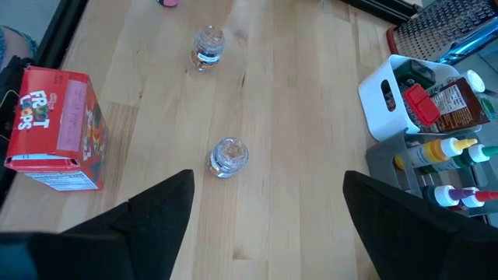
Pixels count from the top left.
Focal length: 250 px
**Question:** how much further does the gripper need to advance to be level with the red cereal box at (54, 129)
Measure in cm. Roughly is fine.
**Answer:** 7

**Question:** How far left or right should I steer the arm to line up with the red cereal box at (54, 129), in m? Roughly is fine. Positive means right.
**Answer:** -0.14

